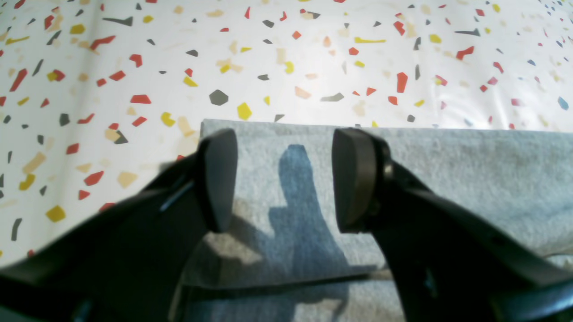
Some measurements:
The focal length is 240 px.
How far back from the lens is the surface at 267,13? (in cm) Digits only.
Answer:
21.4
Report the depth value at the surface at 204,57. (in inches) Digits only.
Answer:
7.7
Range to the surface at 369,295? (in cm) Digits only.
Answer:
14.4
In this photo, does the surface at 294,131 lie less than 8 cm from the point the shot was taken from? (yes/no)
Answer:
no
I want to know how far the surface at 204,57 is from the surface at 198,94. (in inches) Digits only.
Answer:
1.4
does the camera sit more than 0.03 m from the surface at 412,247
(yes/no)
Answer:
yes
